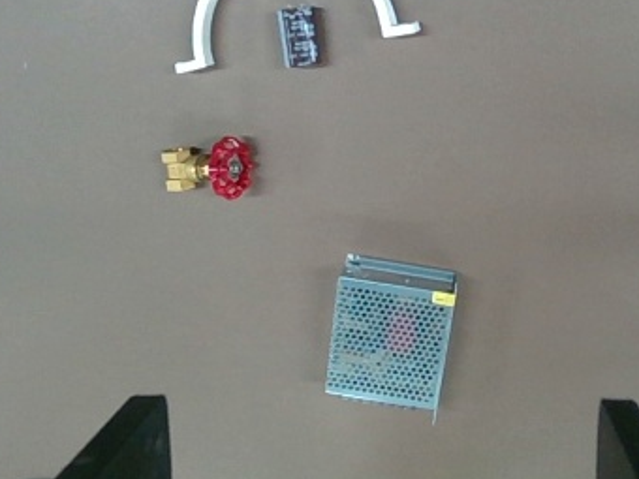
The distance from the camera to the spot at [583, 431] is 65.6 centimeters.
The spot at [49, 15] lies at roughly 63.6 centimeters from the camera.
The segment joining the spot at [49, 15] and the spot at [376, 143] has a length of 29.7 centimeters.
The camera is separated from the spot at [316, 32] by 57.8 centimeters.
The 3D distance between the spot at [2, 348] and the spot at [583, 431] comes to 54.8 centimeters.
